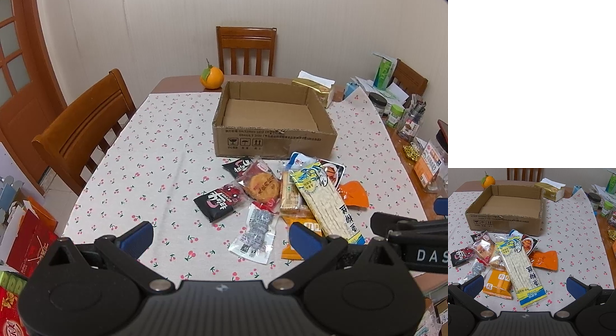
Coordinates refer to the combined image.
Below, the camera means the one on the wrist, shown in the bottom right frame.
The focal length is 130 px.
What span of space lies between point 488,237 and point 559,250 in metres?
0.228

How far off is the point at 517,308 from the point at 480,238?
22.6cm

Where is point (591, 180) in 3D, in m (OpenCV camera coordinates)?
(0.719, -0.835, 1.239)

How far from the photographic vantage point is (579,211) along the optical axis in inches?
22.38

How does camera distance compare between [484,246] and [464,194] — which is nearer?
[484,246]

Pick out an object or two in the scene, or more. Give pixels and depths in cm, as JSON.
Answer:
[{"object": "gold tissue box", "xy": [551, 192], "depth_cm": 56.1}]

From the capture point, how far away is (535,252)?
370mm

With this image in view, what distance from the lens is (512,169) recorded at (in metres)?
1.173

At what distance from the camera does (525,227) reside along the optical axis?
405 mm

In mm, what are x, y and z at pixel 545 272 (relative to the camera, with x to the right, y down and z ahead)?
(39, 58, 356)

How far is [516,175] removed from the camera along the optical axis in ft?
3.952

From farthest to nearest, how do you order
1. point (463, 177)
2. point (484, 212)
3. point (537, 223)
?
point (463, 177)
point (484, 212)
point (537, 223)

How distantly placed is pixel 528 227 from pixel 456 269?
262 millimetres

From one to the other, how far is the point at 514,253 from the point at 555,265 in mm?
117

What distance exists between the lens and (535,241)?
0.352 metres

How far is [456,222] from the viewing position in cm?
45.6

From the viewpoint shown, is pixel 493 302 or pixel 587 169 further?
pixel 587 169

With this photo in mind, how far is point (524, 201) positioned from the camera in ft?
1.817
